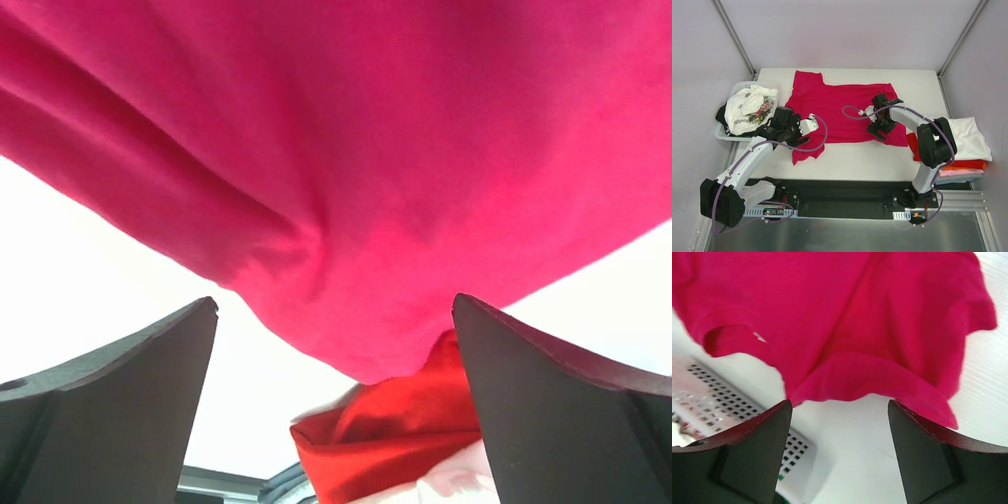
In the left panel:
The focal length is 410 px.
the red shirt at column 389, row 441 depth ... 26 centimeters
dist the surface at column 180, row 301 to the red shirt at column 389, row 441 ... 16 centimeters
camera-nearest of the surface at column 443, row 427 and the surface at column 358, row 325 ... The surface at column 358, row 325
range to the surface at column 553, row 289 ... 22 centimeters
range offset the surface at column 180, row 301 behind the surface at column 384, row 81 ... 6 centimeters
